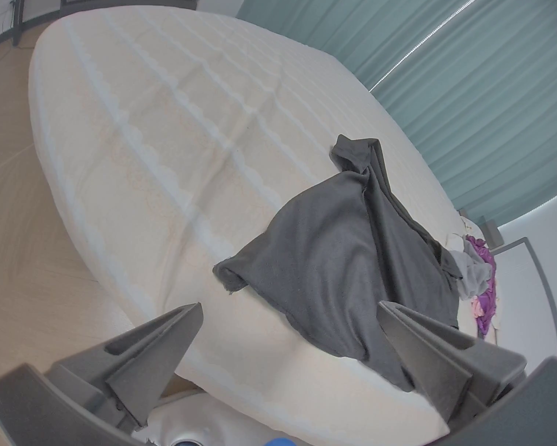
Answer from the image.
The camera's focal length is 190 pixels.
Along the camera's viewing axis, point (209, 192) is 161 millimeters out.
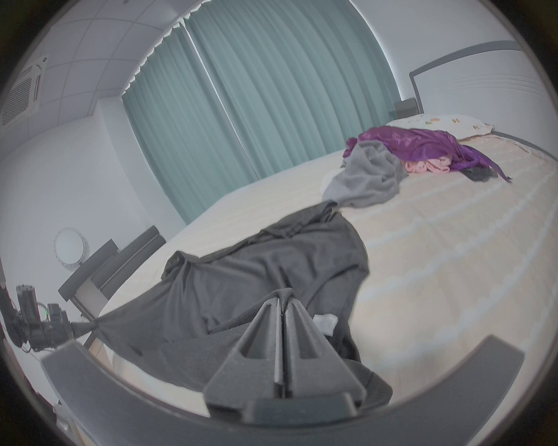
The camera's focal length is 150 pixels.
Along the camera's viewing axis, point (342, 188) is 315 millimeters out.
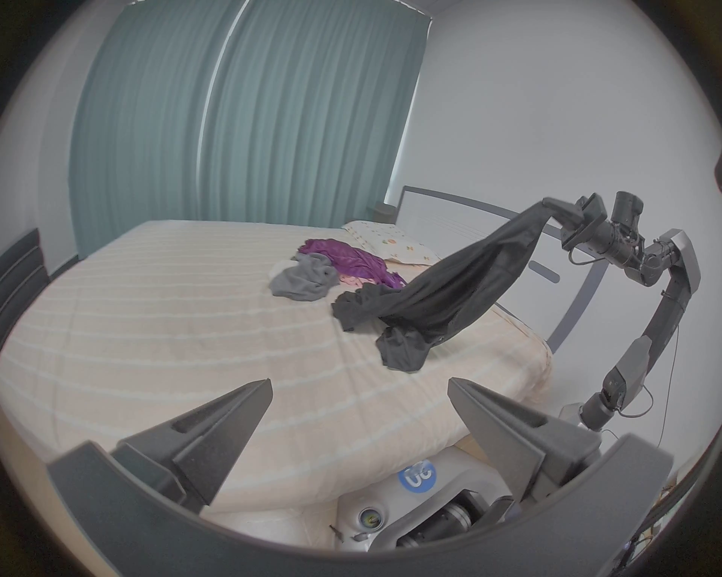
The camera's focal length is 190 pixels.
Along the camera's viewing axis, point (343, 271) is 717 millimeters out.
